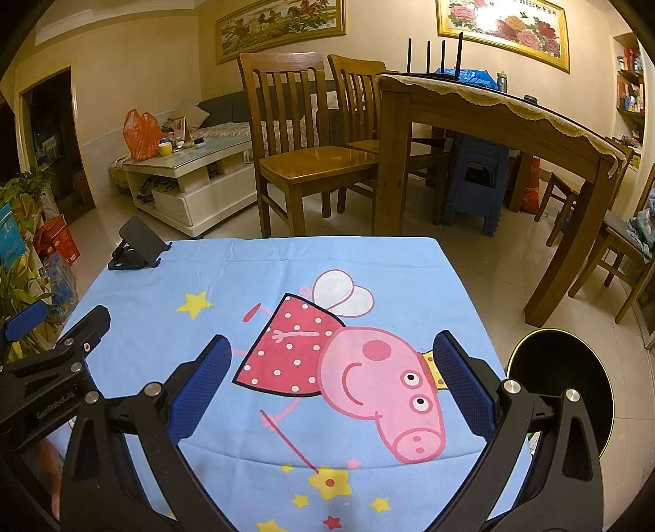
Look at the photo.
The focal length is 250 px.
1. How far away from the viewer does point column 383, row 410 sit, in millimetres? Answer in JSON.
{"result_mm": 196}
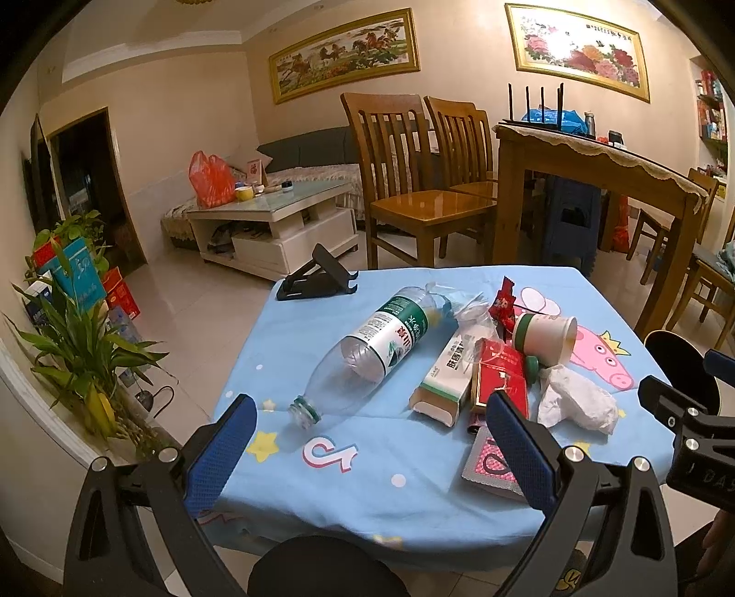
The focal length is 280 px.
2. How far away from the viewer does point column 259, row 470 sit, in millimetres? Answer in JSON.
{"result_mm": 246}
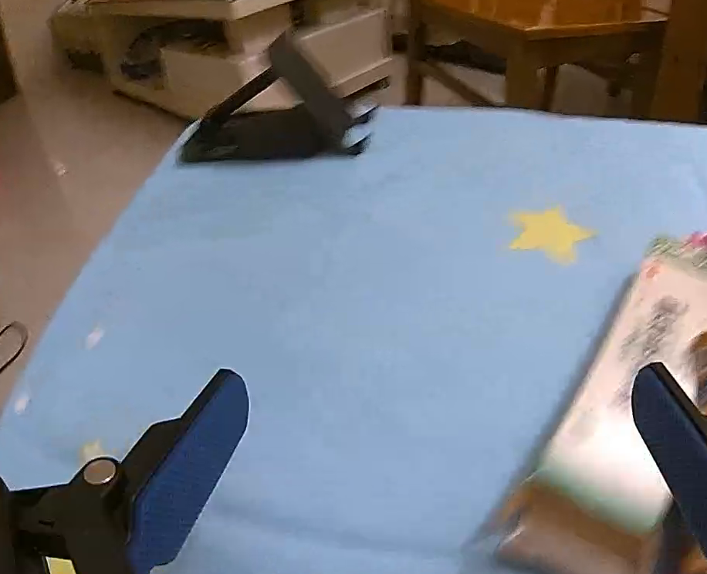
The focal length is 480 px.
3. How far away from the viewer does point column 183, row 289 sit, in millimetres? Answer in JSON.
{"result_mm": 256}
